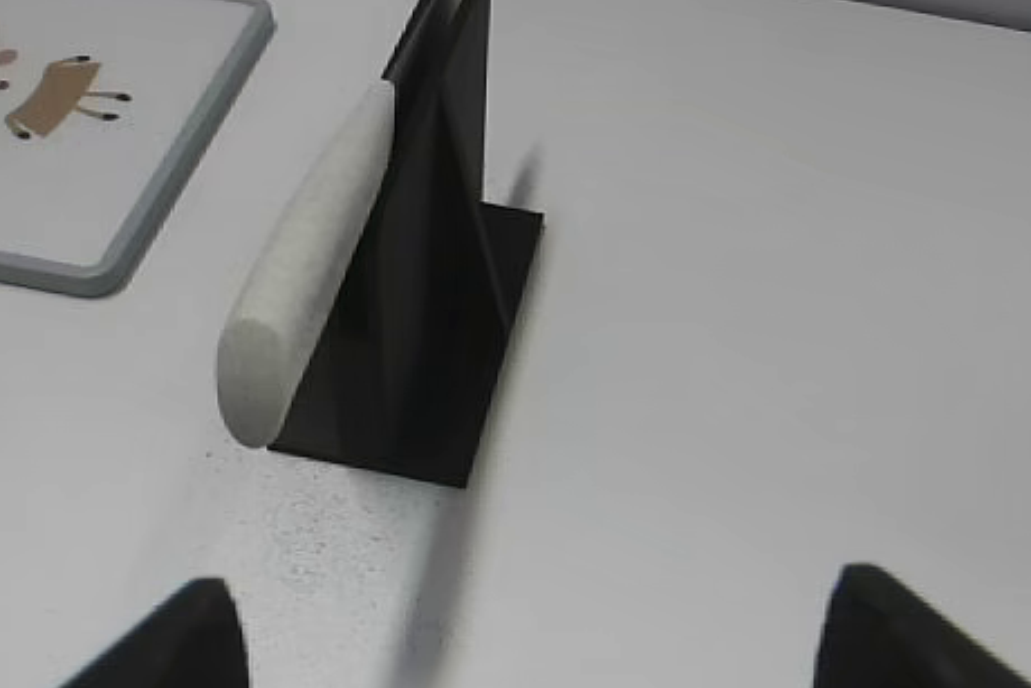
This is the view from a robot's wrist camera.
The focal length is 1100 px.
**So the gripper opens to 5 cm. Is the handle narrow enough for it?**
Yes

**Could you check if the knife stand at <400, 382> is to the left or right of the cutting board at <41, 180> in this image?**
right

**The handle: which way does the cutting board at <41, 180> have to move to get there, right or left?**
right

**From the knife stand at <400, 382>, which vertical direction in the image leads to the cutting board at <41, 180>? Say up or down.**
up

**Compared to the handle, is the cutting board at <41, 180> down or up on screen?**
up

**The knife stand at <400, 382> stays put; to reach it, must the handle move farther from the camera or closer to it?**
farther

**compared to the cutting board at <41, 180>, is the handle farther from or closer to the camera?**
closer

